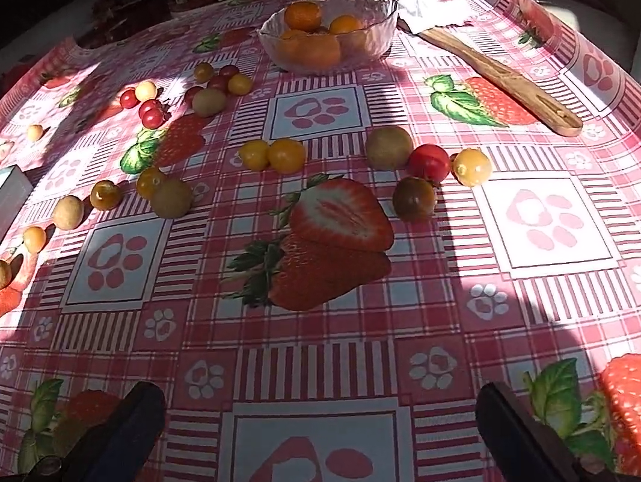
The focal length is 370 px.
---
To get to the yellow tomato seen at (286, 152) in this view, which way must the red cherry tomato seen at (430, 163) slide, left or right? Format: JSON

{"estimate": "left"}

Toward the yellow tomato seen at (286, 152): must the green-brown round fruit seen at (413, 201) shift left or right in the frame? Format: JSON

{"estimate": "left"}

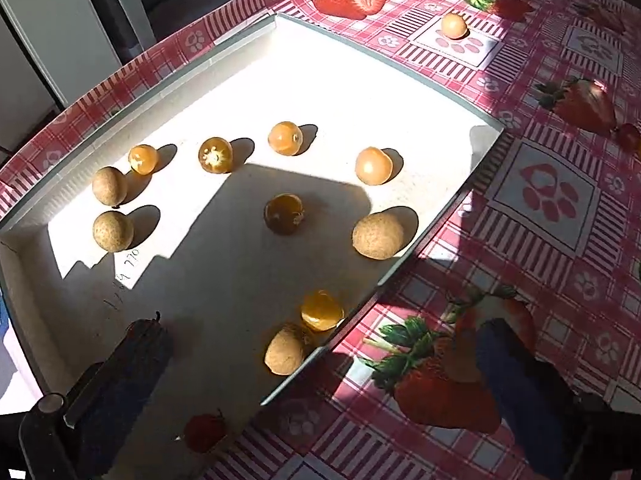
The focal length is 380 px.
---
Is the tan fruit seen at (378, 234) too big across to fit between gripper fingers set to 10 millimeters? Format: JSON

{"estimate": true}

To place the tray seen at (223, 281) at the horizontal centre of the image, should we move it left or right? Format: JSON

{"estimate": "right"}

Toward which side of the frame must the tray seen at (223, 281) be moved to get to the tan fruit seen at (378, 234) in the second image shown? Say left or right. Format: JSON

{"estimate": "right"}

